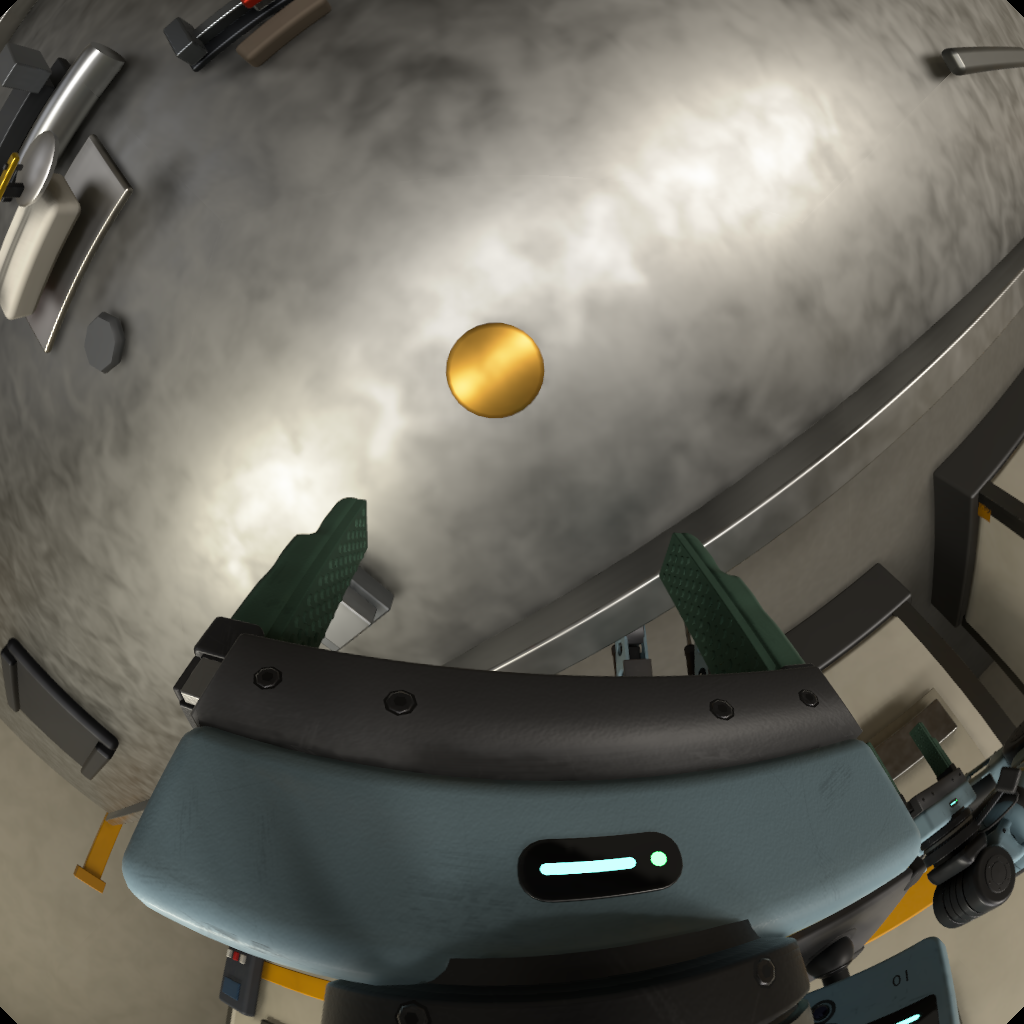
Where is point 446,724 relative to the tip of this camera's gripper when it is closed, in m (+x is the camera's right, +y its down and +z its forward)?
(-0.012, 0.019, -0.099)

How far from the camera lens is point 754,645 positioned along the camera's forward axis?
3.74 inches

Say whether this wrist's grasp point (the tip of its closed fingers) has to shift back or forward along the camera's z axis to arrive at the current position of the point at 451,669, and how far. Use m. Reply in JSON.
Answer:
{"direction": "back", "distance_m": 0.090}

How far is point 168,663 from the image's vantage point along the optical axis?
0.472 metres

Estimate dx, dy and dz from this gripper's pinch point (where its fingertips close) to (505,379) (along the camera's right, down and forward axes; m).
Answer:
(-0.008, -0.111, 0.165)

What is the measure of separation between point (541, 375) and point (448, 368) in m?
0.071

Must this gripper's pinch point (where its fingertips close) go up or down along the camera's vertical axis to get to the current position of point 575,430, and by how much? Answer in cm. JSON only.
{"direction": "up", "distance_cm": 7.7}

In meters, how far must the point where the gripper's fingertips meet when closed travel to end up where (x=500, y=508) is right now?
0.225

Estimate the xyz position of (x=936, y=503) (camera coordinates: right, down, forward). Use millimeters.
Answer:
(2099, -42, 1382)

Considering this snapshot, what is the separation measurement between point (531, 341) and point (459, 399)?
2.80 inches

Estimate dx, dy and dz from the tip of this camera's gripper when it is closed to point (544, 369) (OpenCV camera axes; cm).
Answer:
(2.2, -12.2, 17.0)

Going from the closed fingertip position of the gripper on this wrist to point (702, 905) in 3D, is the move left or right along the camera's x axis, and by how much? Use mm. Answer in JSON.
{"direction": "right", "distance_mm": 17}

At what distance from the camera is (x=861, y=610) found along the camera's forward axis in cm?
145.4

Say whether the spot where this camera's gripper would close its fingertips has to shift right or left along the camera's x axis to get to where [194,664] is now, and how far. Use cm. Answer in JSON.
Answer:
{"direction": "left", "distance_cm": 6.4}

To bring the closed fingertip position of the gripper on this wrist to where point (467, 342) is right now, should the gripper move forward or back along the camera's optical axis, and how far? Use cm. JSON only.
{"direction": "forward", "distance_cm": 15.1}

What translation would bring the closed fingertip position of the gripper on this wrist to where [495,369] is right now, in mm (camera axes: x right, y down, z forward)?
(-16, -118, 161)

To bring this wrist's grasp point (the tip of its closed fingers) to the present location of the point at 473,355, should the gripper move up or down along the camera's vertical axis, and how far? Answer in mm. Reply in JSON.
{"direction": "up", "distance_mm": 128}

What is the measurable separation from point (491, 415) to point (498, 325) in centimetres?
7.1

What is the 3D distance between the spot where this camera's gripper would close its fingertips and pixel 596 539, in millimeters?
254

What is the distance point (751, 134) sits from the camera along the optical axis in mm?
223
